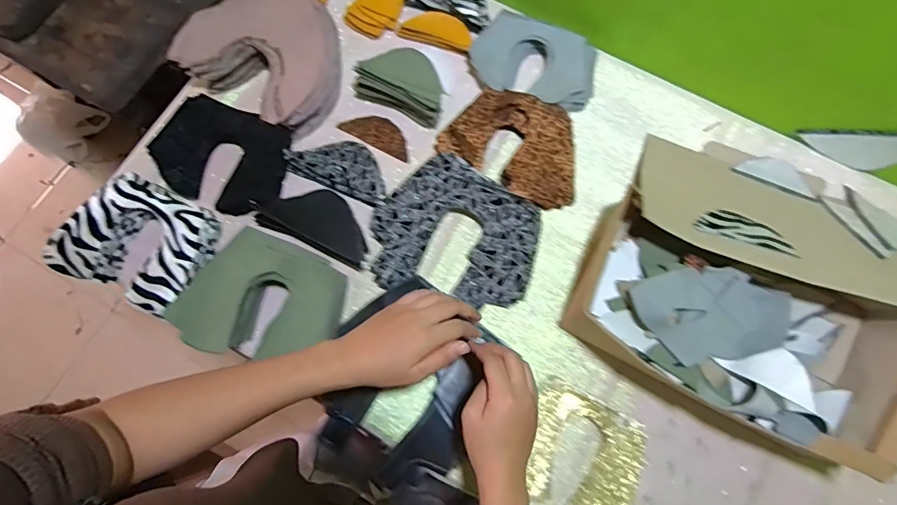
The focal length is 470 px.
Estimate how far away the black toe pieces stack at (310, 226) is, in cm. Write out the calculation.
Opposite edges: (249, 200), (366, 255)
Actual size ≈ 15.7 cm
Apparent size = √((366 - 249)² + (255 - 200)²) = 129 px
Distance from the camera = focal length × actual size / apparent size = 470 × 15.7 / 129 = 57.2 cm
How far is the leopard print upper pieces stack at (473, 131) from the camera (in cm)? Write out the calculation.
Opposite edges: (443, 130), (573, 201)
Actual size ≈ 19.6 cm
Apparent size = √((573 - 443)² + (201 - 130)²) = 148 px
Distance from the camera = focal length × actual size / apparent size = 470 × 19.6 / 148 = 62.2 cm
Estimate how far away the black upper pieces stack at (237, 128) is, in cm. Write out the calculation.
Opposite edges: (153, 139), (280, 192)
Actual size ≈ 18.2 cm
Apparent size = √((280 - 153)² + (192 - 139)²) = 138 px
Distance from the camera = focal length × actual size / apparent size = 470 × 18.2 / 138 = 62.0 cm
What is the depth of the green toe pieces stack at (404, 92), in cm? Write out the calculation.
Opposite edges: (354, 88), (443, 88)
Actual size ≈ 11.8 cm
Apparent size = 443 - 354 = 89 px
Distance from the camera = focal length × actual size / apparent size = 470 × 11.8 / 89 = 62.3 cm
